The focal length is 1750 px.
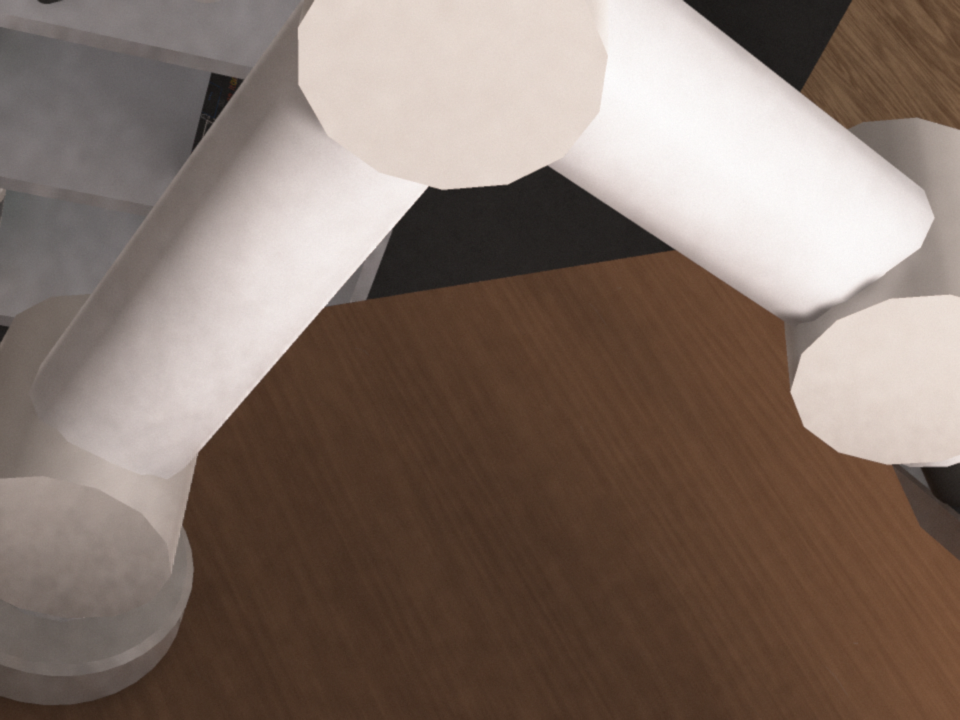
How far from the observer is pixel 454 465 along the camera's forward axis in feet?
3.408

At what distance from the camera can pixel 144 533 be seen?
766mm

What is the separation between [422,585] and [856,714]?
263 millimetres

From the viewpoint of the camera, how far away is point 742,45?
109.67 inches

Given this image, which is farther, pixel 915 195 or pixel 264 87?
pixel 915 195

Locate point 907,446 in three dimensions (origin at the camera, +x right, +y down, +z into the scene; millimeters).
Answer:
(184, 37, 755)

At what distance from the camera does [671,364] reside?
3.789ft

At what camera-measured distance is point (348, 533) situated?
38.64 inches

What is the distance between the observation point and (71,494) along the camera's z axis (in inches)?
29.51

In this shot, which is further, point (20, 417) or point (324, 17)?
point (20, 417)

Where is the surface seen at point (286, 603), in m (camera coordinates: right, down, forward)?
(-0.104, 0.130, 0.938)

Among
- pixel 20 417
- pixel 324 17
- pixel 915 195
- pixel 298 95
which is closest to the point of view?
pixel 324 17

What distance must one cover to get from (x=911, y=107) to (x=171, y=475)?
52.80 inches

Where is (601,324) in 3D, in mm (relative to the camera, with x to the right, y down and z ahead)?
(81, -24, 1160)

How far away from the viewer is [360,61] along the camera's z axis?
576 millimetres

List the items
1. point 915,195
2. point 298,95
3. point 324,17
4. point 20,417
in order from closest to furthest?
point 324,17 → point 298,95 → point 915,195 → point 20,417

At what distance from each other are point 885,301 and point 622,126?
14.3cm

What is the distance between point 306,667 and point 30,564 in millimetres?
183

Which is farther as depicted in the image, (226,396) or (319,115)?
(226,396)

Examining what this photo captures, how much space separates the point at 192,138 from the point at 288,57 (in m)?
1.316

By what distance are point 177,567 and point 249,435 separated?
13.4 centimetres

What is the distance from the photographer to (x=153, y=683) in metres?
0.882

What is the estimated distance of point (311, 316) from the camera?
715 millimetres
